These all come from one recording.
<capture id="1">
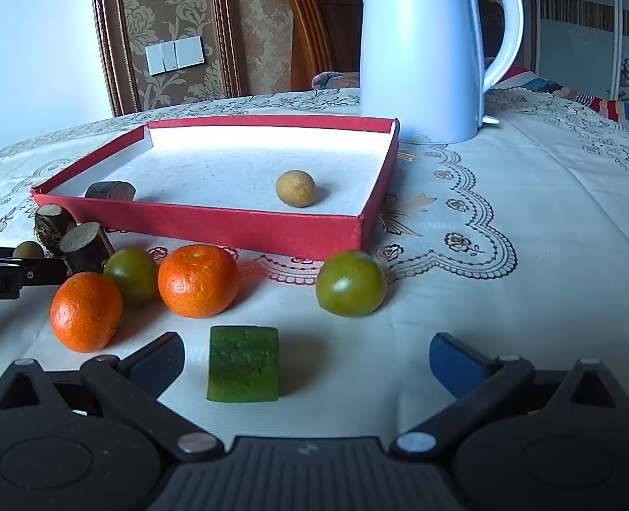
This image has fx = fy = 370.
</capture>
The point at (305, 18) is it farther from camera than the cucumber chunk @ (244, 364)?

yes

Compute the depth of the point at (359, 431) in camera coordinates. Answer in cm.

13.2 centimetres

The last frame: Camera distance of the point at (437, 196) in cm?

28.1 centimetres

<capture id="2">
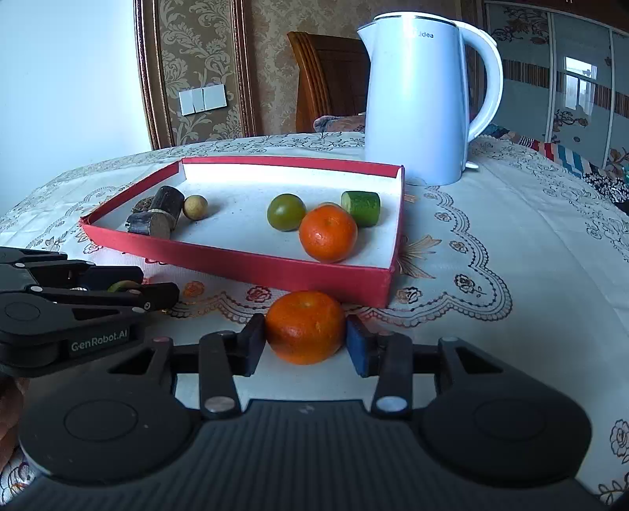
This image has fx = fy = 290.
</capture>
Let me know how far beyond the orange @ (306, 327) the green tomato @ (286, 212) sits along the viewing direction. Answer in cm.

12.3 centimetres

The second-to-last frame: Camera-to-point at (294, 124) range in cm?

37.3 centimetres

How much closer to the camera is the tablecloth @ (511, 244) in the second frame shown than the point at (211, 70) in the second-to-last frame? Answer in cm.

79.3 centimetres

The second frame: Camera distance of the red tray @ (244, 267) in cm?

20.1 centimetres

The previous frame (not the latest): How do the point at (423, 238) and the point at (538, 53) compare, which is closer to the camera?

the point at (423, 238)

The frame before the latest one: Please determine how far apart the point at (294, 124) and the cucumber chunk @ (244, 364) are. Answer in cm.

29.6 centimetres

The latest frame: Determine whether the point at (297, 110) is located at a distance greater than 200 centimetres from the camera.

no

